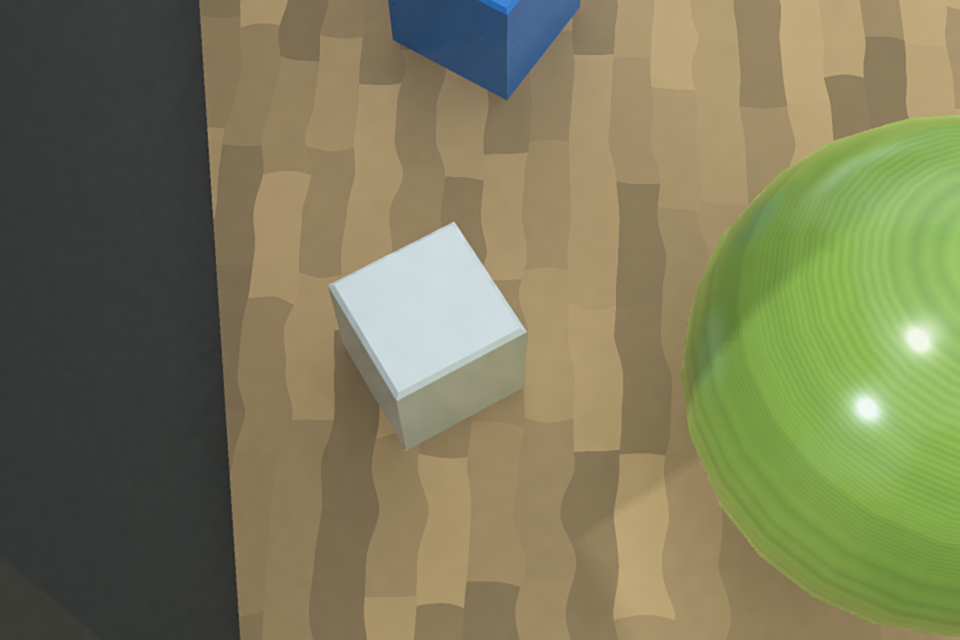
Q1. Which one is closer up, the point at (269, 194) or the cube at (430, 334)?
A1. The cube at (430, 334).

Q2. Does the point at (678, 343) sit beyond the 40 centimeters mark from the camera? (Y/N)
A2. N.

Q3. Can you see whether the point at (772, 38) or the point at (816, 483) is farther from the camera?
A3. The point at (772, 38).

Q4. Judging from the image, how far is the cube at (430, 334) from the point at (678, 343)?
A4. 5.4 centimeters.

